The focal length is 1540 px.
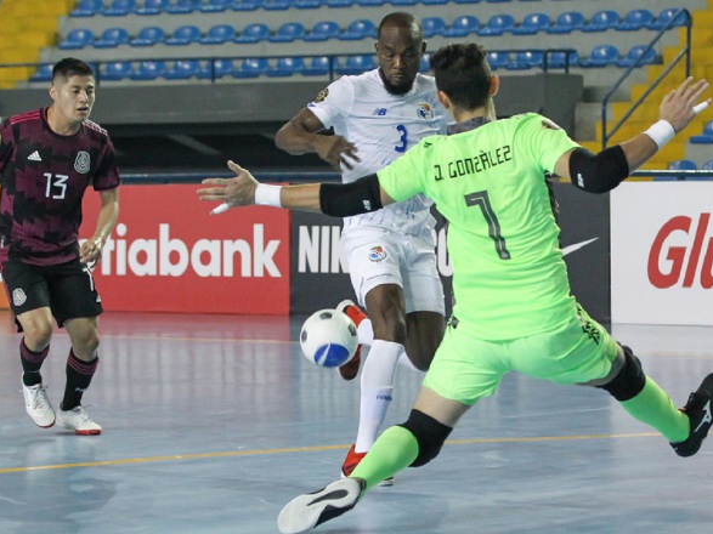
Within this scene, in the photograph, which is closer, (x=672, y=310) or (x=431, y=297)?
(x=431, y=297)

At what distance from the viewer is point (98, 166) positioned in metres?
9.16

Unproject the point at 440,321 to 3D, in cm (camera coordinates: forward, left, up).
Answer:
(775, -42, -27)

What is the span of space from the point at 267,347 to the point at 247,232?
4056 mm

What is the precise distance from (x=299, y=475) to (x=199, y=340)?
7654 mm

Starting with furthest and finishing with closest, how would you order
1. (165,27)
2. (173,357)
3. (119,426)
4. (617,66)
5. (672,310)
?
(165,27)
(617,66)
(672,310)
(173,357)
(119,426)

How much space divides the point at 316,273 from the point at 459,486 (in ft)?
34.7

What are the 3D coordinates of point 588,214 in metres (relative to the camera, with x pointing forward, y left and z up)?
(16.41, -2.47, 0.56)

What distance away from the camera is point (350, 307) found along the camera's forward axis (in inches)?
363

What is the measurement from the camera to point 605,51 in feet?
71.3

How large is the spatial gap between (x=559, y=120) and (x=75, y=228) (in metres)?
12.7

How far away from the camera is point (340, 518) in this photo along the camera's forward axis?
21.0 feet

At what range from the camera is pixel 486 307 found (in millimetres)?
5760

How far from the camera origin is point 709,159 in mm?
19977

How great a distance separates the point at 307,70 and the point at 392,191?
17.8m

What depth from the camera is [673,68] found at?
2115 centimetres

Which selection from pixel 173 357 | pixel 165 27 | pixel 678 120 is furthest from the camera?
pixel 165 27

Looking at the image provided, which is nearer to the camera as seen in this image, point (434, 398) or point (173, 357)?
point (434, 398)

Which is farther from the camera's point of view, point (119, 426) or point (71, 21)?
point (71, 21)

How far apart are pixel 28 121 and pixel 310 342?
7.86ft

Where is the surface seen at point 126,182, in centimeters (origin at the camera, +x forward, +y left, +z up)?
(1915, 285, 105)

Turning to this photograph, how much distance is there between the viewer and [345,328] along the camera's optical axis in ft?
25.8

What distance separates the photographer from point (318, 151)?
7382mm
